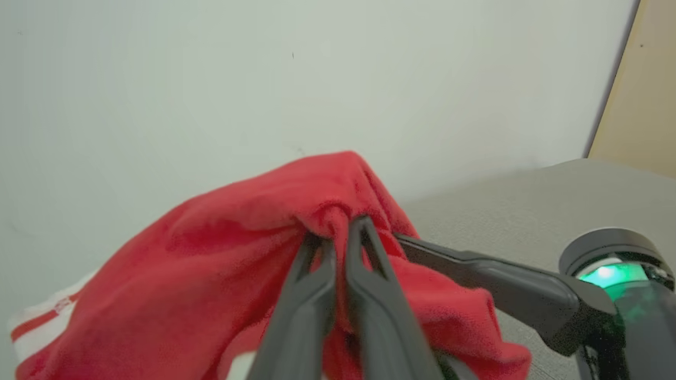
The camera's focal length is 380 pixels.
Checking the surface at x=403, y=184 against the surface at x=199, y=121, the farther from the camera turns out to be the surface at x=403, y=184.
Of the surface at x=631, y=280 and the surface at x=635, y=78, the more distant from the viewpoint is the surface at x=635, y=78.
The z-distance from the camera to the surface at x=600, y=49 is 130 cm.
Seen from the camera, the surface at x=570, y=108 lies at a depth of 131 cm.
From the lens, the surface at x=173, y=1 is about 50 cm away.
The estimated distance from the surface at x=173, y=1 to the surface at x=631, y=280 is 56 cm.
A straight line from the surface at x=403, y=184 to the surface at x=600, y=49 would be 98 cm long.
